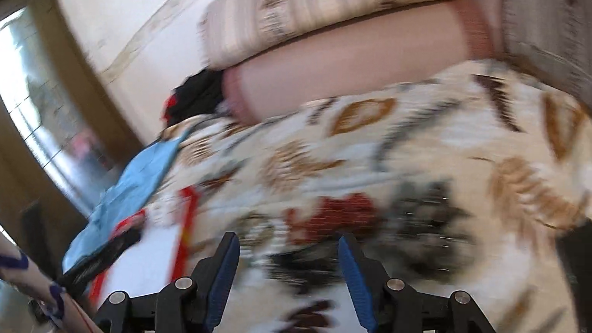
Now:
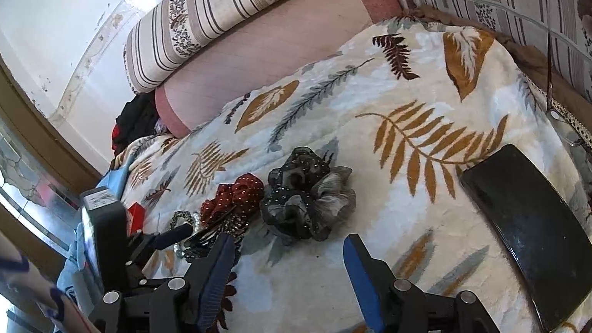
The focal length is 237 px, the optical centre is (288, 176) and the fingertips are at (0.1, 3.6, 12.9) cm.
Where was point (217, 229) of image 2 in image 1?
[325, 250]
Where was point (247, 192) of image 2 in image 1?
[367, 216]
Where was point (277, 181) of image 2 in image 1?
[409, 212]
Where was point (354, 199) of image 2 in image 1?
[473, 246]
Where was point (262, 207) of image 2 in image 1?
[382, 236]
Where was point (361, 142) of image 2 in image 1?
[477, 187]
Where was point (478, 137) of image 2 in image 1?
[570, 206]
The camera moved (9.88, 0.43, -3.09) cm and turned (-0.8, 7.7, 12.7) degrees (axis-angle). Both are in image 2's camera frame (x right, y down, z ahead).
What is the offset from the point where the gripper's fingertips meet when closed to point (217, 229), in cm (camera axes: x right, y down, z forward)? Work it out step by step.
Match in image 1: (325, 250)
Lens distortion: small
Corrected for the turn = (325, 250) rotated by (0.8, -7.7, -12.7) degrees = (308, 239)
Disparity in x = 308 - 217 = 91 px
Pixels from centre = 308 - 288 = 20 px
Depth = (focal length * move right - pixels from centre * move ahead) / disparity = (237 * 9.88 - 20 * (-3.09)) / 91 = (2341.56 - (-61.8)) / 91 = 2403.36 / 91 = 26.4 cm
Right of the camera ~ -8.3 cm
Down from the camera ~ 6.3 cm
Offset = (right, down, depth) - fingertips = (-8.3, 6.3, 26.4) - (0.1, 3.6, 12.9) = (-8.4, 2.7, 13.5) cm
Between the fingers? no
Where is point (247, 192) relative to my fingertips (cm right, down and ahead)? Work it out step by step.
Match in image 1: (367, 216)
Lens distortion: small
Corrected for the turn = (367, 216) rotated by (0.8, -7.7, -12.7) degrees = (339, 197)
Disparity in x = 339 - 247 = 92 px
Pixels from centre = 339 - 288 = 51 px
Depth = (focal length * move right - pixels from centre * move ahead) / disparity = (237 * 9.88 - 51 * (-3.09)) / 92 = (2341.56 - (-157.59)) / 92 = 2499.15 / 92 = 27.2 cm
Right of the camera = (x - centre x) * depth / focal length = (247 - 288) * 27.2 / 237 = -4.7 cm
Down from the camera = (y - centre y) * depth / focal length = (192 - 176) * 27.2 / 237 = 1.8 cm
Offset = (right, down, depth) - fingertips = (-4.7, 1.8, 27.2) - (0.1, 3.6, 12.9) = (-4.8, -1.8, 14.3) cm
Between the fingers? no
